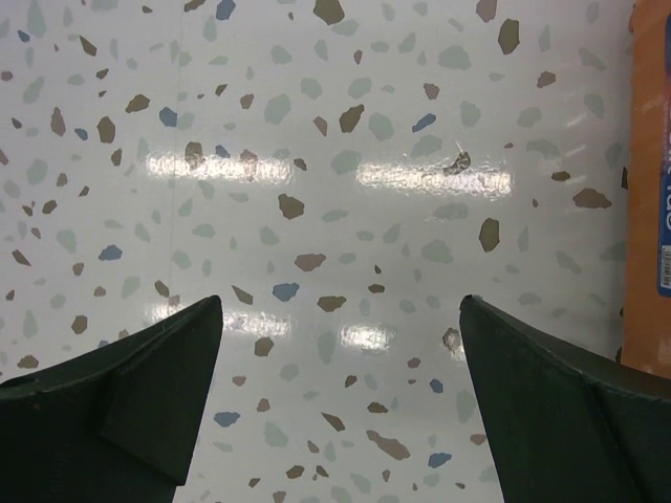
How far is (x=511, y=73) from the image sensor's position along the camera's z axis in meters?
0.245

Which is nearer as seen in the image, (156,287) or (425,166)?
(425,166)

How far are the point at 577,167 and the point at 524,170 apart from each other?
0.030 m

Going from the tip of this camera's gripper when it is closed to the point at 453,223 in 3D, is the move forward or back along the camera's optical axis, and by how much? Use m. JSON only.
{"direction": "forward", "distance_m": 0.107}

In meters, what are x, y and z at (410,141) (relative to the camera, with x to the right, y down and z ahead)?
(0.042, -0.073, 0.258)

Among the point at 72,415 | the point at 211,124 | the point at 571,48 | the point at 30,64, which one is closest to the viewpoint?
the point at 72,415

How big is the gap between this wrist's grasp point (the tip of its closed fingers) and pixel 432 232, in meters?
0.128

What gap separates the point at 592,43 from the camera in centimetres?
23.7

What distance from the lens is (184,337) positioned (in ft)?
0.372

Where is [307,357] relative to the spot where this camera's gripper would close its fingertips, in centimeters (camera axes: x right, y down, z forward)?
(-2.3, 4.9, 12.9)

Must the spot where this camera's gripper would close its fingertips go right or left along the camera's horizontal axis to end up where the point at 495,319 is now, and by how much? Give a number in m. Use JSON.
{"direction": "right", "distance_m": 0.044}

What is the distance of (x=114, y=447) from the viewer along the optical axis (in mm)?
80

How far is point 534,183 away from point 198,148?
219 mm

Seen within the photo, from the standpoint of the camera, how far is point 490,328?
12.0 cm

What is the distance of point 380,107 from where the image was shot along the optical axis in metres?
0.259

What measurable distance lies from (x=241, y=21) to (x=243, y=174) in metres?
0.101

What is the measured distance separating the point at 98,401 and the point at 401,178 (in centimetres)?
21.6

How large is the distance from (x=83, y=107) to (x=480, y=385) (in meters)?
0.321

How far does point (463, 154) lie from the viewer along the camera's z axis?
253mm

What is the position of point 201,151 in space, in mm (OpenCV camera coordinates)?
(-97, -73, 281)

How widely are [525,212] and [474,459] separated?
0.160 m

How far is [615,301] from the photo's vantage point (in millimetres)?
244

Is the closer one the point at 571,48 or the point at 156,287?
the point at 571,48

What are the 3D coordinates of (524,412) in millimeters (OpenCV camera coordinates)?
(43, 37, 97)

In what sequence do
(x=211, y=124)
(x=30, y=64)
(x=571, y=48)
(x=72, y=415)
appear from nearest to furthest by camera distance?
(x=72, y=415) < (x=571, y=48) < (x=211, y=124) < (x=30, y=64)

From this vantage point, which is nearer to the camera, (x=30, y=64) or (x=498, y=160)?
(x=498, y=160)

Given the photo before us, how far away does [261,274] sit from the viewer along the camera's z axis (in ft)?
0.918
